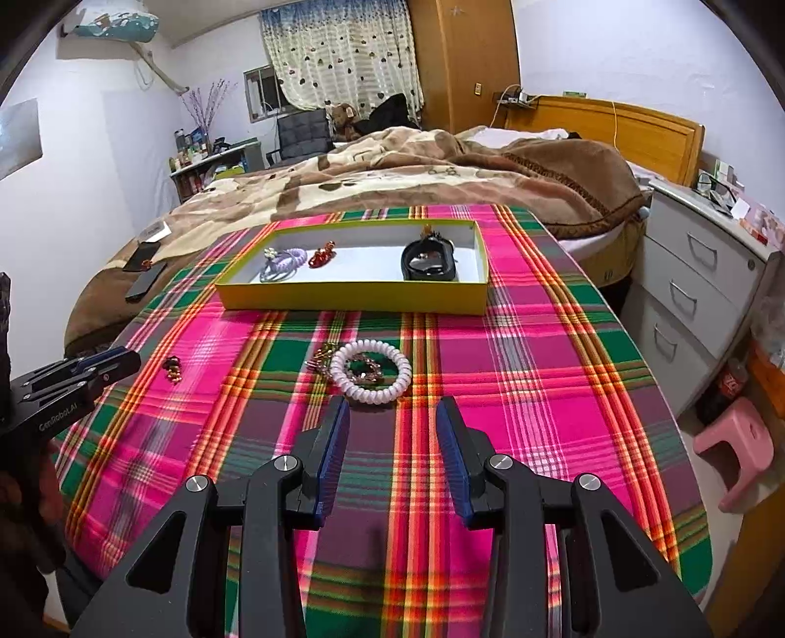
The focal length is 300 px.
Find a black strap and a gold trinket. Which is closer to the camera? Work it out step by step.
Black strap: pixel (429, 262), depth: about 31.5 cm
Gold trinket: pixel (322, 354), depth: about 23.8 cm
Comparison: 23.8 < 31.5
Closer: gold trinket
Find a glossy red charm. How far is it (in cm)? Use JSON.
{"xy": [322, 255], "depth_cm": 35.6}
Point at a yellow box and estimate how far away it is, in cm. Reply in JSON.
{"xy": [353, 297], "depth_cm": 26.5}
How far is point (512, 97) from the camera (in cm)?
140.3
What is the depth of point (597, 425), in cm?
15.8
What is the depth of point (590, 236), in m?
0.596
